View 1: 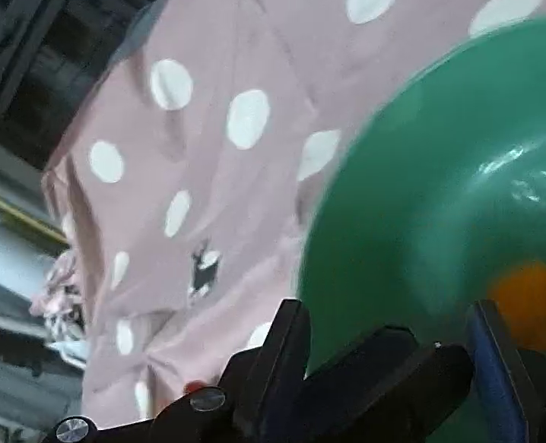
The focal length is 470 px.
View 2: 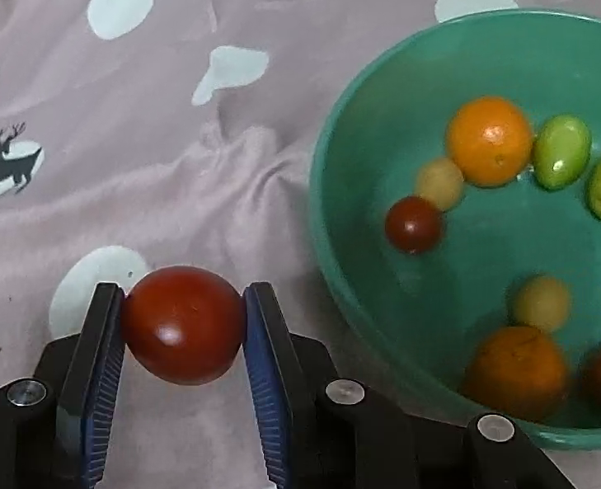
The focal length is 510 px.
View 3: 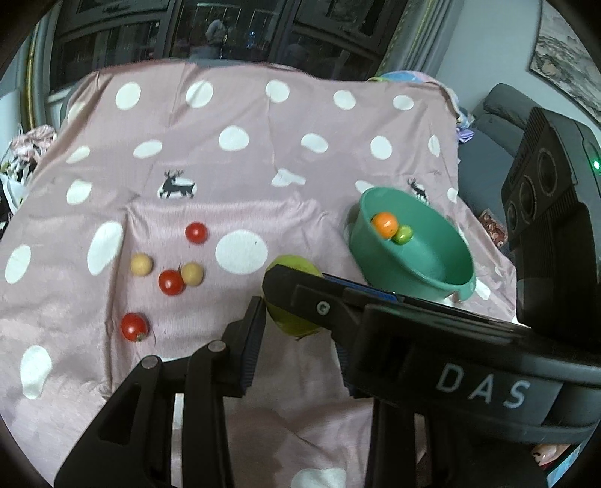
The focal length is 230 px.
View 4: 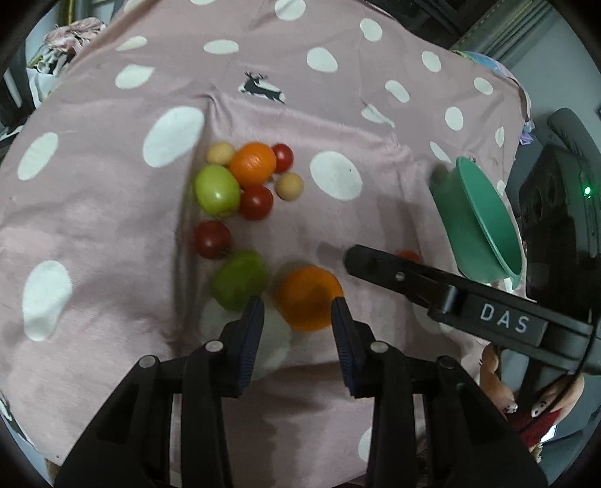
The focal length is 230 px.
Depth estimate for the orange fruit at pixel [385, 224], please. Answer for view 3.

14.0 inches from the camera.

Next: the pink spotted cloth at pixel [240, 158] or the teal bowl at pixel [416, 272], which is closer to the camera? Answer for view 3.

The teal bowl is closer to the camera.

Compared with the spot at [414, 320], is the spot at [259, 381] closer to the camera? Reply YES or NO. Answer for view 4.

YES

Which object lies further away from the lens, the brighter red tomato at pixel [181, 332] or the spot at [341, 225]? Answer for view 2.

It's the spot at [341, 225].

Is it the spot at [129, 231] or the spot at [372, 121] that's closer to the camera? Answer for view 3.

The spot at [129, 231] sits closer.

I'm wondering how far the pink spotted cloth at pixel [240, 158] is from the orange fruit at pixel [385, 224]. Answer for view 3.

Approximately 12.0 inches.

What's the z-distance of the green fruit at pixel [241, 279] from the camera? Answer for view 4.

5.5 inches, roughly.

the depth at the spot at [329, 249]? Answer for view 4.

The camera is 8.1 inches from the spot at [329, 249].

